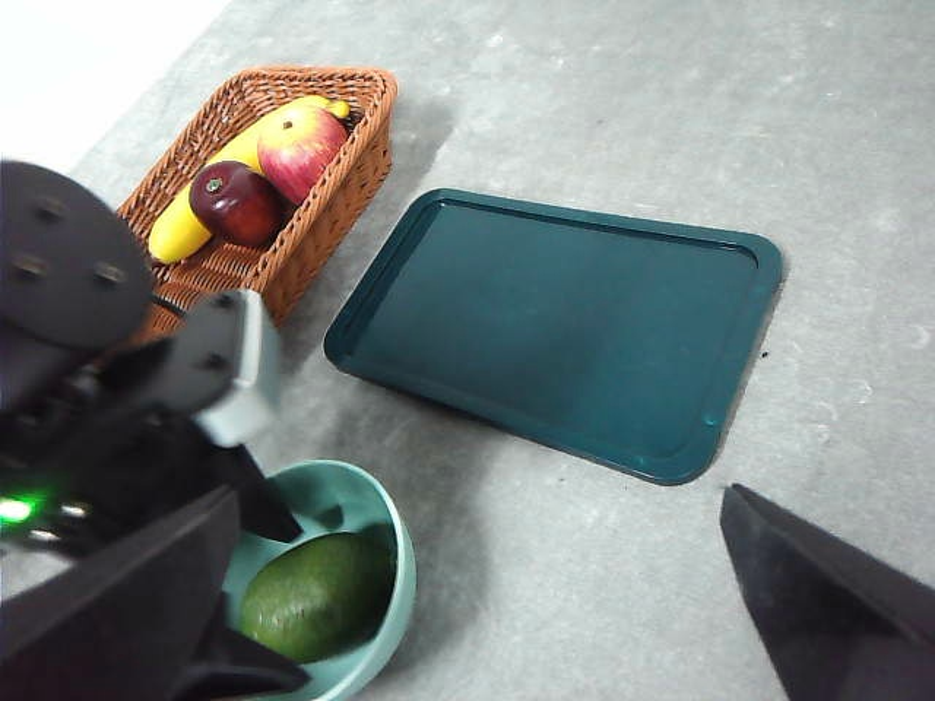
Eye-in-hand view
To approach the dark maroon round fruit located at (238, 205) from its side facing toward the gripper, should you come in from the left or right, in the camera's view?
1) right
2) left
=> 1
If the robot kept only the right half of the image, would the dark maroon round fruit located at (238, 205) still be visible?
1) yes
2) no
=> 2
